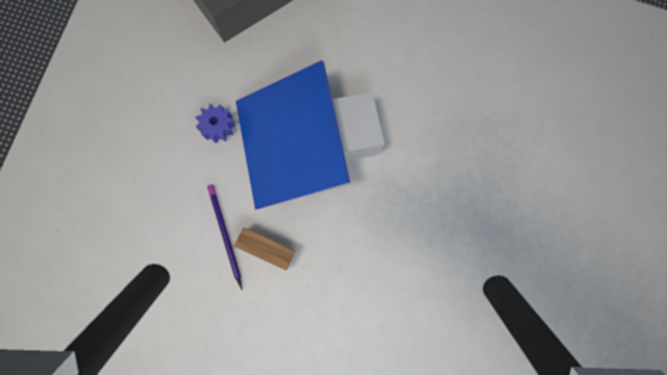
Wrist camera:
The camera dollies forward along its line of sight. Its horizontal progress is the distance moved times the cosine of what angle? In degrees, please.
80 degrees
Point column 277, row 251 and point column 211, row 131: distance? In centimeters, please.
17.9 cm
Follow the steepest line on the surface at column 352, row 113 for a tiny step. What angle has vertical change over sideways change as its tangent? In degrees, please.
0 degrees
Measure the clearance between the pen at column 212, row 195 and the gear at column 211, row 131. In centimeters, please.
5.7 cm
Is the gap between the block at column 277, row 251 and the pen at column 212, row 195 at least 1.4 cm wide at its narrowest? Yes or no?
no
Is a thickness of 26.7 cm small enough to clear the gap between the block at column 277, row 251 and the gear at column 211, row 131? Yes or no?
no
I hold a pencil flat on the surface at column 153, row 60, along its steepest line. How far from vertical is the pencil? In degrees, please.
90 degrees
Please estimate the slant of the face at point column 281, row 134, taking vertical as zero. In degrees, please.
57 degrees
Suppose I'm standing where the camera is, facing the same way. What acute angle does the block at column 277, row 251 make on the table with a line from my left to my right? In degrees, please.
24 degrees
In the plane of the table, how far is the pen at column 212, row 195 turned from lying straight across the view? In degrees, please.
71 degrees
